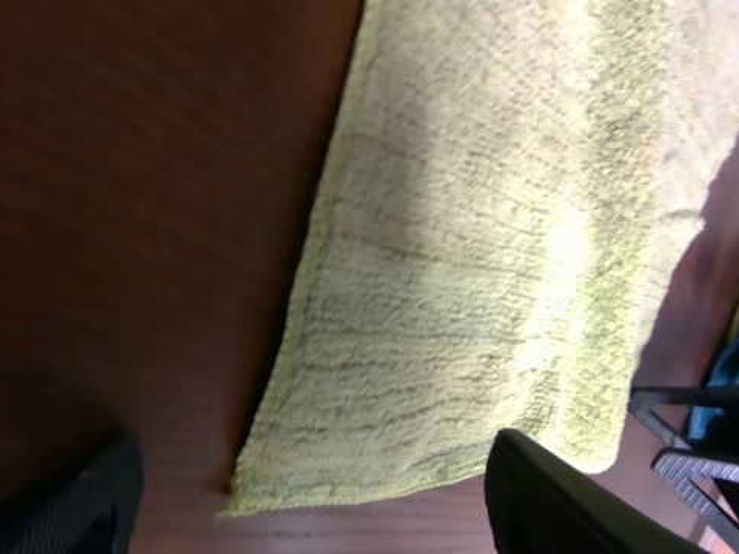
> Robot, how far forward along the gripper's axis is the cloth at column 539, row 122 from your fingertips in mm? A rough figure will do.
84 millimetres
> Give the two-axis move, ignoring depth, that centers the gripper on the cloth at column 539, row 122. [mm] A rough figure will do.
right: 70 millimetres, up: 48 millimetres
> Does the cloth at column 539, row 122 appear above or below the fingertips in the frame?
above
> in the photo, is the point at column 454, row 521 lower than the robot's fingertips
yes
